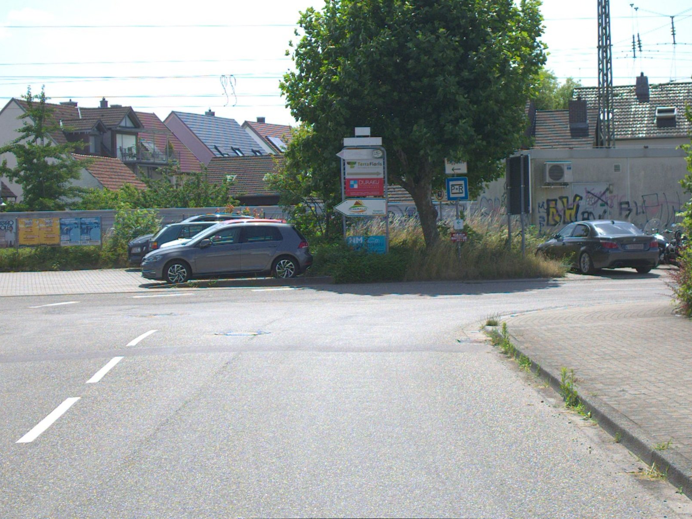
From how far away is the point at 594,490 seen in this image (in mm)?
8596

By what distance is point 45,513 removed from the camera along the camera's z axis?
7999mm

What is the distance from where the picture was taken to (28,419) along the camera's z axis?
1221cm

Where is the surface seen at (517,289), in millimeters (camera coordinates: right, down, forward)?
(3883, 686, 33621)

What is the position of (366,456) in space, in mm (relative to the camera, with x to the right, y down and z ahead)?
(133, 1304, 9898)

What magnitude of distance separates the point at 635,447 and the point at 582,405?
227 centimetres

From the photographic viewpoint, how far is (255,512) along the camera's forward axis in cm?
789

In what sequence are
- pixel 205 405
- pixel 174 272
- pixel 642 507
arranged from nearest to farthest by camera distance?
pixel 642 507, pixel 205 405, pixel 174 272

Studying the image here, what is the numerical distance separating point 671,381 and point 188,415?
435 centimetres

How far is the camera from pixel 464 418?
11790 mm

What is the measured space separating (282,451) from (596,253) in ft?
98.1

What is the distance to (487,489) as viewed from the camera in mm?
8596

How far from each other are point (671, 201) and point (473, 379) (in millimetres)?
32598

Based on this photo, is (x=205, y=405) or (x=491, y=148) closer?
(x=205, y=405)

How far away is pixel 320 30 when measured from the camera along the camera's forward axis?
131ft

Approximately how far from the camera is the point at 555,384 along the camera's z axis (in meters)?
14.3

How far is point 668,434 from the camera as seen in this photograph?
32.6 feet

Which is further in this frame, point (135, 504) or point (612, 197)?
point (612, 197)

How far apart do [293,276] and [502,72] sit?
7294 millimetres

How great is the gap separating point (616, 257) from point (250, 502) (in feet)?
101

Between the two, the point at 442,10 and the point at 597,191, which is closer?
the point at 442,10

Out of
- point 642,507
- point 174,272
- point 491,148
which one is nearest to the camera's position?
point 642,507

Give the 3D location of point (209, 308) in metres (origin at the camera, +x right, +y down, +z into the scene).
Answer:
(-2.57, 0.92, 27.85)
